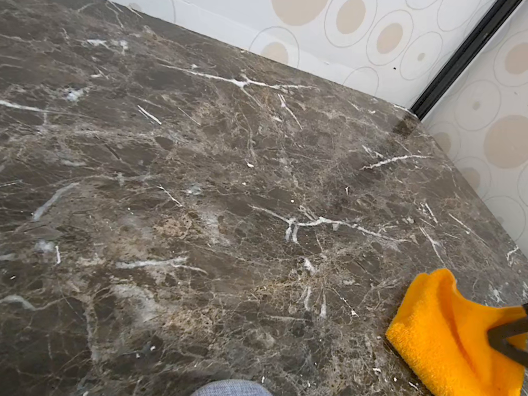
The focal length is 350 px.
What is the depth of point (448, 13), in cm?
70.8
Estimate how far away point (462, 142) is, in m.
0.82
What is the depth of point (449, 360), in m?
0.31
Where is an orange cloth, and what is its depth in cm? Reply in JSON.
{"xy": [436, 333], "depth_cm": 32.3}
